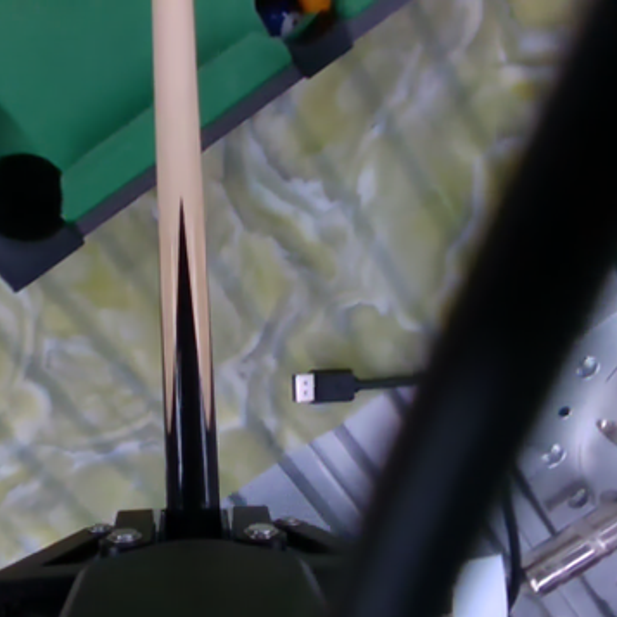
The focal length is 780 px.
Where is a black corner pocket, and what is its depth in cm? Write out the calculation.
Position in the image: (21, 215)
Opposite edges: (15, 240), (41, 157)
Size in pixels = sqrt((41 - 15)**2 + (240 - 157)**2) = 87 px
Physical size ~ 4.0 cm
Depth = focal length * physical size / size in pixels = 780 * 4.0 / 87 = 35.9 cm
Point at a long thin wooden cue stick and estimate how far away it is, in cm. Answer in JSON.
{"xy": [185, 310], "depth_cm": 16.6}
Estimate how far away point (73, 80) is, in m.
0.33
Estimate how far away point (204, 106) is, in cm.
33.0
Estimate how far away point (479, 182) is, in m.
0.44
